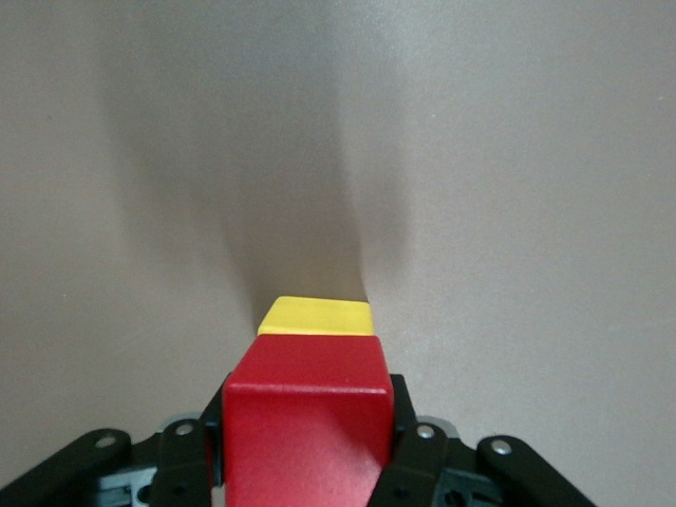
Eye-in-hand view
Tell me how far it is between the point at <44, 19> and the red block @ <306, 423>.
0.231 meters

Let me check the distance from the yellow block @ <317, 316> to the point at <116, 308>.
0.118 meters

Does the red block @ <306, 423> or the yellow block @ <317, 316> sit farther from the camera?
The yellow block

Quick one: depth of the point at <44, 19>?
0.202 meters

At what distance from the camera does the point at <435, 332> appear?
0.224 meters

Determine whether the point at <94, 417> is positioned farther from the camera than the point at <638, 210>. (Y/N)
Y

